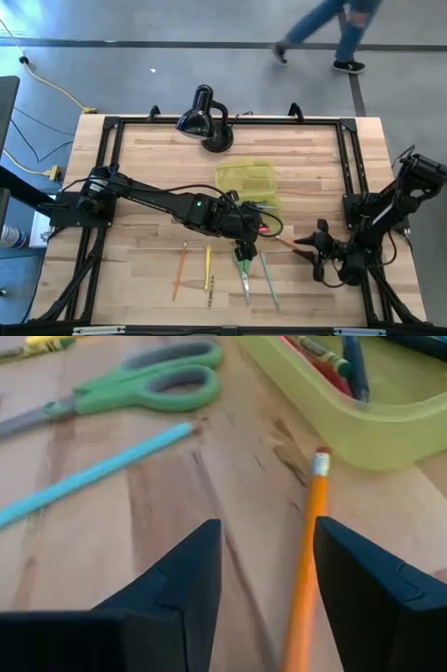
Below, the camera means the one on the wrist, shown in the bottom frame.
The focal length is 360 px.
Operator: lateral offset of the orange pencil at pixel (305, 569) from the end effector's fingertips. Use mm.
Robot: 17 mm to the right
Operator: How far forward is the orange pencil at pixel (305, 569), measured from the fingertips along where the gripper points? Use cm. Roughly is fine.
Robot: 2 cm
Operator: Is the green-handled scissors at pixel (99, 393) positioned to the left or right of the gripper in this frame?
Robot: Left
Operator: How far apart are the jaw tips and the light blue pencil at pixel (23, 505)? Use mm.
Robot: 141 mm
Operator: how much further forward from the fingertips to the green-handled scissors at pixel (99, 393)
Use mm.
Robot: 148 mm
